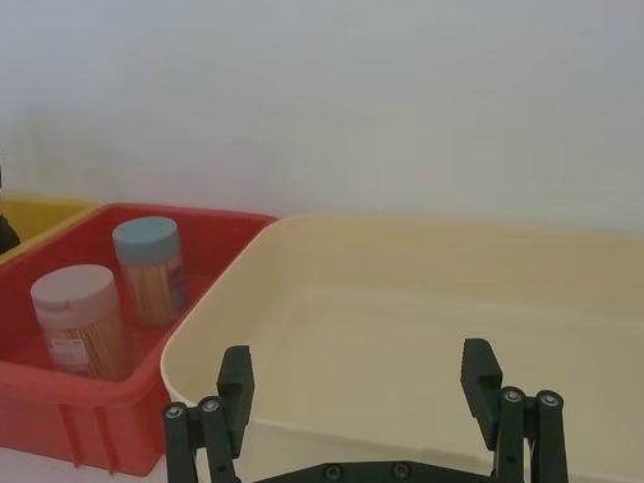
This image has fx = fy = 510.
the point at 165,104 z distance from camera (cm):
46
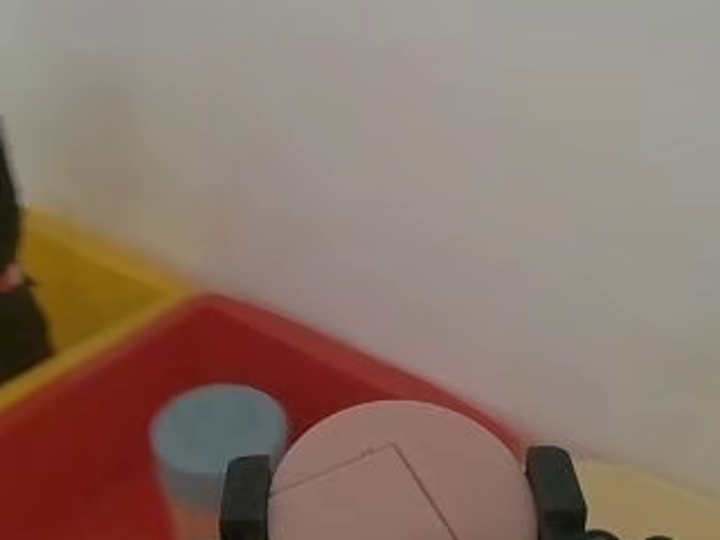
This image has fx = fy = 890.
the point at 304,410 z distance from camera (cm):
41
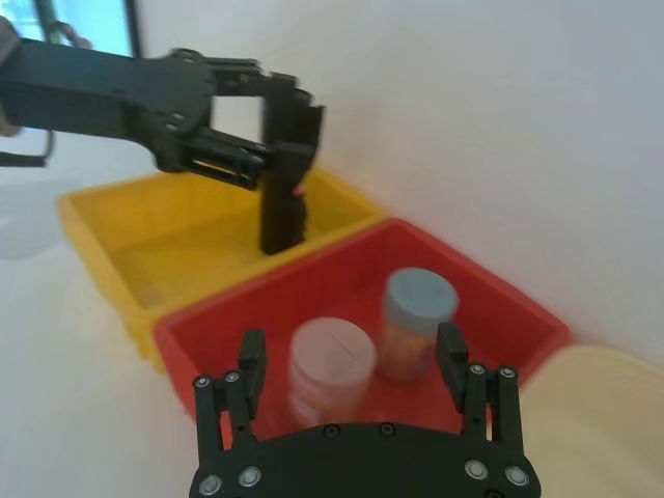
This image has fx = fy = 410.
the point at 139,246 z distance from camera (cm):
42
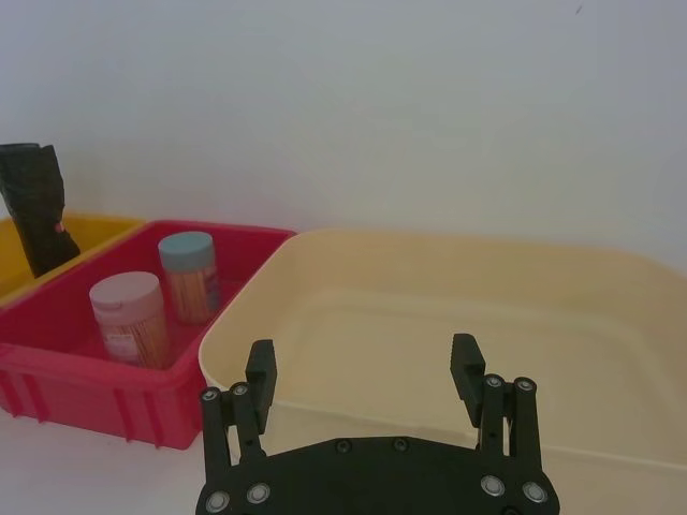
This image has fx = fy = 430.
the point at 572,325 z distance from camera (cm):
41
